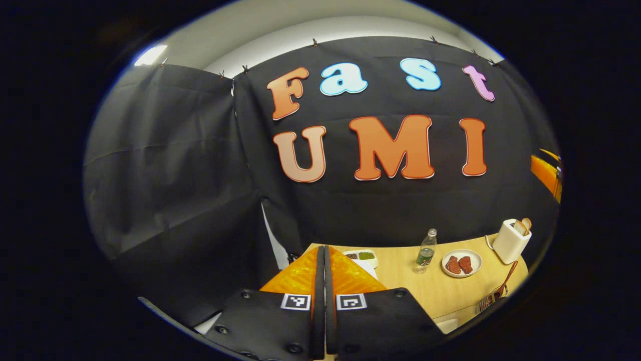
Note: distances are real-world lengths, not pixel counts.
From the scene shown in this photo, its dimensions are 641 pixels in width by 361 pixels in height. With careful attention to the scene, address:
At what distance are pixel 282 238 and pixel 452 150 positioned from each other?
1.17m

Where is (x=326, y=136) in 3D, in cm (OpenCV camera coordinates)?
(2.5, -25.2, 72.5)

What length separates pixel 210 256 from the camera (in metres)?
0.57

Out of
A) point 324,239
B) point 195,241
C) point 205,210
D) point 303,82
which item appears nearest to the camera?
point 195,241

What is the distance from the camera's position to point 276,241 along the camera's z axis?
1.09m

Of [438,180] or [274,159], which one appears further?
[274,159]

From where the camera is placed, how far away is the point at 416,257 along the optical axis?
0.55 metres

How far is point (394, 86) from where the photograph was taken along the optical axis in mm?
524

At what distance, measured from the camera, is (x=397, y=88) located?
0.52m

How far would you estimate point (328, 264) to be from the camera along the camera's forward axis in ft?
0.35

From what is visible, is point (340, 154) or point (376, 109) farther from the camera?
point (340, 154)

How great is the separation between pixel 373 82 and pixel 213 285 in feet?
4.49

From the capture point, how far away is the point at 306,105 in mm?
728

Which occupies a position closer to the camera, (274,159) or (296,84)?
(296,84)

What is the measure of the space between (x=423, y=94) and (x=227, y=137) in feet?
3.49

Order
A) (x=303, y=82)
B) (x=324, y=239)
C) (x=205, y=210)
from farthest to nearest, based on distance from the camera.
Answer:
(x=324, y=239), (x=303, y=82), (x=205, y=210)

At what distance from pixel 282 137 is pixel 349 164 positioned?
1.346 ft

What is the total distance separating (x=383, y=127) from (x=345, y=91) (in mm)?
267

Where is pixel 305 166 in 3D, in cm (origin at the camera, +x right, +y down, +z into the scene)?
(-8.0, -9.7, 82.7)

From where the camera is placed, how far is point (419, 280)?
1.345 ft

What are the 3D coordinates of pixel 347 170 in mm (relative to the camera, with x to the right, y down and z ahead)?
(121, -65, 726)

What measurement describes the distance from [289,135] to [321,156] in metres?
0.23

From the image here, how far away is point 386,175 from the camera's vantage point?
0.65 meters
